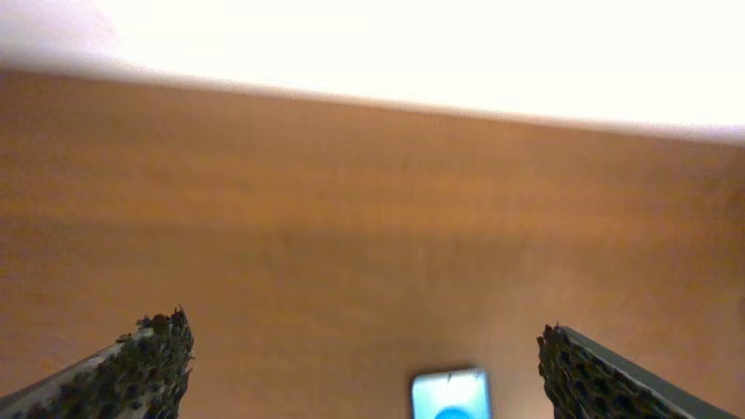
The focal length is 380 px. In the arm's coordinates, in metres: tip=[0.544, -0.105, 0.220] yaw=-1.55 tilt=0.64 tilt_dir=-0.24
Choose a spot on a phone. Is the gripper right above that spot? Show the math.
Phone: pixel (448, 393)
Going straight down, the gripper lands at: (318, 292)
Error right in the image ≈ 0.114 m
Error up in the image ≈ -0.085 m
Image right, in the arm's axes = (cos(yaw), sin(yaw)) = (cos(-1.55), sin(-1.55)) = (0.021, -1.000)
Image up, in the arm's axes = (-sin(yaw), cos(yaw)) = (1.000, 0.021)
Move = error right × image right + error up × image up = 0.114 × (0.021, -1.000) + (-0.085) × (1.000, 0.021) = (-0.083, -0.116) m
New position = tip + move = (0.544, -0.105) + (-0.083, -0.116) = (0.461, -0.221) m
Length of the move = √((-0.083)² + (-0.116)²) = 0.143 m
Lined up (within 0.02 m)? 0.143 ≥ 0.02, so no
